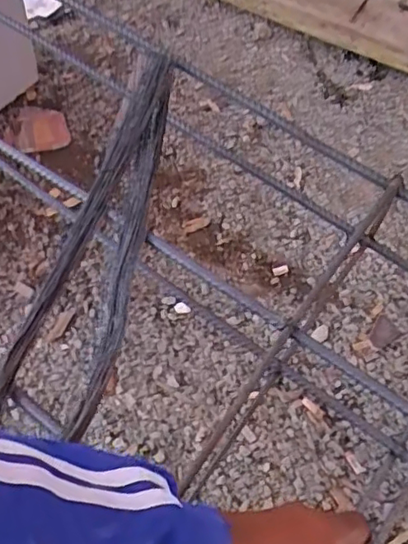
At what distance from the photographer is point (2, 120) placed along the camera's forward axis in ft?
2.77

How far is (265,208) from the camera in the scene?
81.9cm

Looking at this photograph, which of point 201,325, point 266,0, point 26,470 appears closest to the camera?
point 26,470

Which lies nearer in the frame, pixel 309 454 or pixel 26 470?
pixel 26 470

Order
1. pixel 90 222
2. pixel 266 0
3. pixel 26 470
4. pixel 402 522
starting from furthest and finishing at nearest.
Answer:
pixel 266 0
pixel 402 522
pixel 90 222
pixel 26 470

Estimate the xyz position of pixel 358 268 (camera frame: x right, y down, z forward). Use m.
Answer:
(0.209, -0.005, 0.782)

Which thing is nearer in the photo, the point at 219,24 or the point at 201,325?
the point at 201,325

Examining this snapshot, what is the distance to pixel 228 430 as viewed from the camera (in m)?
0.67

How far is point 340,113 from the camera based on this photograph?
3.036ft

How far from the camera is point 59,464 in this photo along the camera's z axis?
12.15 inches

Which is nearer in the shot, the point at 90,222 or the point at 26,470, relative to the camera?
the point at 26,470

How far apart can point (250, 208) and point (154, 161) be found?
1.065 ft

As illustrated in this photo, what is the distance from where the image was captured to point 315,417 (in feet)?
2.20

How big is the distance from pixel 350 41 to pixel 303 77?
99 mm

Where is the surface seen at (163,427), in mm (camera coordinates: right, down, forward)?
(-45, 175, 663)

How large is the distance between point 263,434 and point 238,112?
0.50 meters

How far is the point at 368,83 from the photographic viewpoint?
0.96 meters

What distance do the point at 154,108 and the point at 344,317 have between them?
1.230 ft

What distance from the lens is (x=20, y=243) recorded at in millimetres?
770

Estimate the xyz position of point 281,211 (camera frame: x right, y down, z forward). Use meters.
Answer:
(0.109, -0.086, 0.820)

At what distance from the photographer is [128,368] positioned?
2.273 feet

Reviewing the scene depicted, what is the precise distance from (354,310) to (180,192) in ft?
0.96

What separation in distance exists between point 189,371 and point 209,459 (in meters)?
0.10
